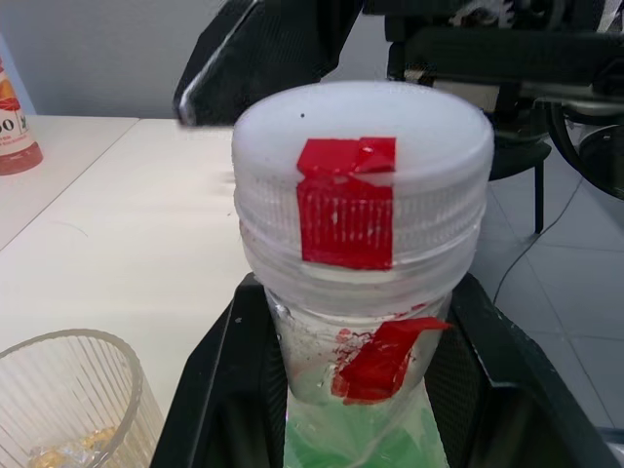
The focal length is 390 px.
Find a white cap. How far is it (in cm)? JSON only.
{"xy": [419, 231], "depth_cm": 5.2}
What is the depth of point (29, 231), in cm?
36.3
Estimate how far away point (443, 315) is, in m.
0.06
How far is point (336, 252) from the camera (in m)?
0.05
